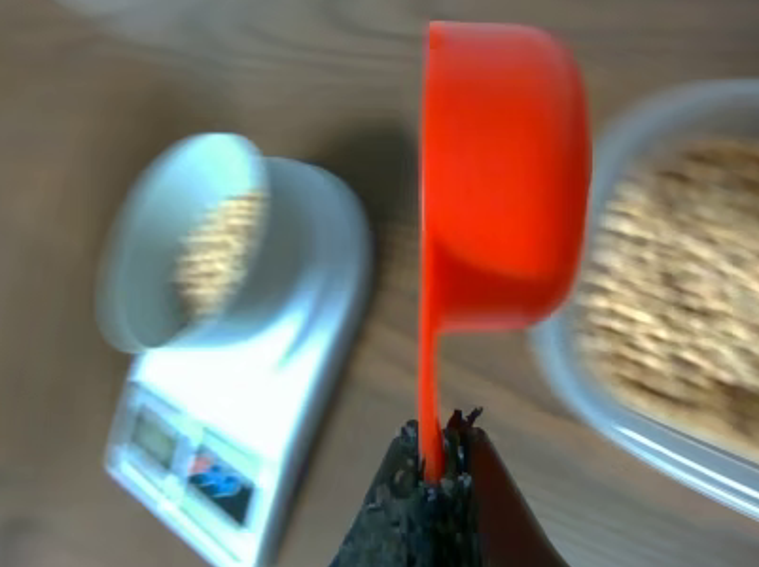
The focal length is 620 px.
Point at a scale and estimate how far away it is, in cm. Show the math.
Location: (226, 394)
Edges: (176, 532), (310, 165)
Size in pixels = sqrt((310 - 176)**2 + (532 - 165)**2) = 391 px
Physical size ~ 22.5 cm
Depth = focal length * physical size / size in pixels = 620 * 22.5 / 391 = 35.7 cm
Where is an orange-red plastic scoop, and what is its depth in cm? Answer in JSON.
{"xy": [491, 250], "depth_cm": 9.7}
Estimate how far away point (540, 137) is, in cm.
9.9
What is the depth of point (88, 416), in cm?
46.6
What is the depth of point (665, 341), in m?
0.194
